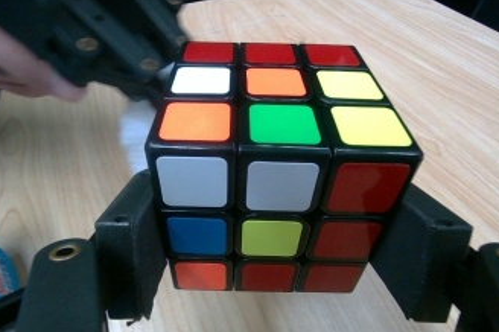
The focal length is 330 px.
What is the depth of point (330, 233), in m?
0.073
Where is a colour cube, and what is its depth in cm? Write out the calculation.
Location: (285, 156)
Edge pixels: (149, 164), (413, 170)
Size in the image = √((413 - 149)² + (170 - 164)²) = 264 px
Physical size ≈ 5.0 cm
Depth = focal length × physical size / size in the image = 330 × 5.0 / 264 = 6.2 cm
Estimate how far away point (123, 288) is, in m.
0.062
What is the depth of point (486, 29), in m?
0.355
